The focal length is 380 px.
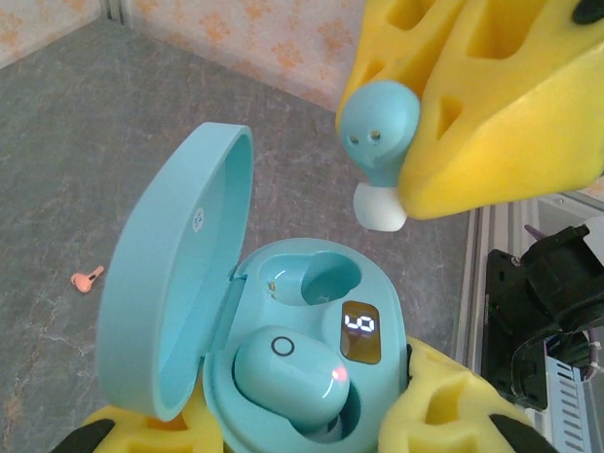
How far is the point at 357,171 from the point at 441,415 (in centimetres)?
52.0

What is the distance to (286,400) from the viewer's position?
64 mm

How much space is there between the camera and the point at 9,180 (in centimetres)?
43.3

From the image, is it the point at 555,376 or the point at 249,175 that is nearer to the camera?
the point at 249,175

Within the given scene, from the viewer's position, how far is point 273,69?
0.696 meters

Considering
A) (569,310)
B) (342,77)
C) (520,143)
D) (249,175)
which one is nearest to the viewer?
(520,143)

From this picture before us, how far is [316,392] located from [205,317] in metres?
0.030

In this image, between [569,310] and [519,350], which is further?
[519,350]

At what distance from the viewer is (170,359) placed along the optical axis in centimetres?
6.9

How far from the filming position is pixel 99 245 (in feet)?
1.347

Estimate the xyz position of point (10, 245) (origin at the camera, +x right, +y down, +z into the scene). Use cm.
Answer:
(-30.2, 1.9, 38.8)

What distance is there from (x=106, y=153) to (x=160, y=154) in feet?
0.216

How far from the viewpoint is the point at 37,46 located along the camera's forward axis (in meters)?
0.587

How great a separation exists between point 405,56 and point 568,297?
1.231ft

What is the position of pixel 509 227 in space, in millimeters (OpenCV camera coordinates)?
(309, 2, 574)

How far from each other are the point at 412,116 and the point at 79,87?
62.6cm

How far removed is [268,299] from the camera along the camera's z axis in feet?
0.280

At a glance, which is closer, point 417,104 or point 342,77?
point 417,104

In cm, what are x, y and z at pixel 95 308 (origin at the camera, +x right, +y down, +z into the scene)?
(-20.2, 8.0, 37.0)

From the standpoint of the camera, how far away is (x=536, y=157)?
0.064 meters

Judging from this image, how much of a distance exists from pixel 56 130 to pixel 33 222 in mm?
152

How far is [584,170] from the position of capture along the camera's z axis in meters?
0.067

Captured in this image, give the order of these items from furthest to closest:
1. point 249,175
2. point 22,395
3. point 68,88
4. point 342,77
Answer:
1. point 342,77
2. point 68,88
3. point 22,395
4. point 249,175
